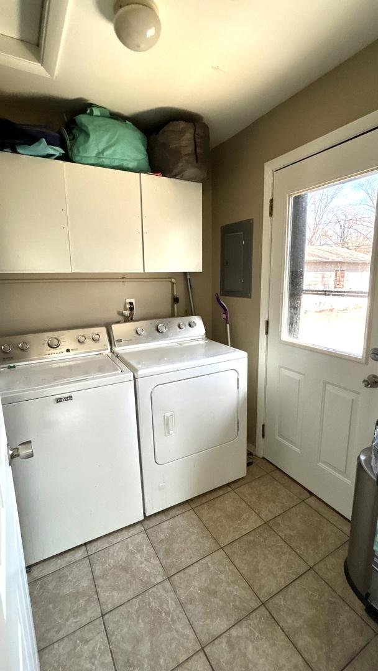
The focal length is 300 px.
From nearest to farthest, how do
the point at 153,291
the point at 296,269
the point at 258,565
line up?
the point at 258,565
the point at 296,269
the point at 153,291

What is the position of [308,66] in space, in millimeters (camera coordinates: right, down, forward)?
(583, -1310, 1466)

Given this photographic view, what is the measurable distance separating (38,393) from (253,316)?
1455mm

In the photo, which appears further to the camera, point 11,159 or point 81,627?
point 11,159

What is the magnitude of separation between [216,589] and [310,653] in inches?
16.1

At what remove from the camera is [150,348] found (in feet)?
6.74

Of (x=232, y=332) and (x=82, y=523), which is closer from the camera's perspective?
(x=82, y=523)

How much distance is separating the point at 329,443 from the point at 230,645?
105 centimetres

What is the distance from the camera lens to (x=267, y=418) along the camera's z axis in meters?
2.18

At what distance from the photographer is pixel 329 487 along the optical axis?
1.79m

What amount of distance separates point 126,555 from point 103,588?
18 cm

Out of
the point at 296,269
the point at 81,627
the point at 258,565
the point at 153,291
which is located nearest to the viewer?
the point at 81,627

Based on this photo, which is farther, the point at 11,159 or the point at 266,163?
the point at 266,163

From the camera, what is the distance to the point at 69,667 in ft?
3.65

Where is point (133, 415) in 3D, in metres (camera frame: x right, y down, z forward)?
(-0.30, 0.43, 1.60)

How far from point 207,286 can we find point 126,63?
1.53 metres

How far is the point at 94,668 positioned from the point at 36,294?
183 cm

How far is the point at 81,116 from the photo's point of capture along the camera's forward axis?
1615mm

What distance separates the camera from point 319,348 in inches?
68.4

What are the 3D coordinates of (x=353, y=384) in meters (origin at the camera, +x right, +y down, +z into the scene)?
(0.86, 0.26, 1.58)

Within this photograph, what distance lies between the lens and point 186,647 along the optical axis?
117 centimetres

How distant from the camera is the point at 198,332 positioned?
2291mm

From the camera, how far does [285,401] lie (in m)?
2.01
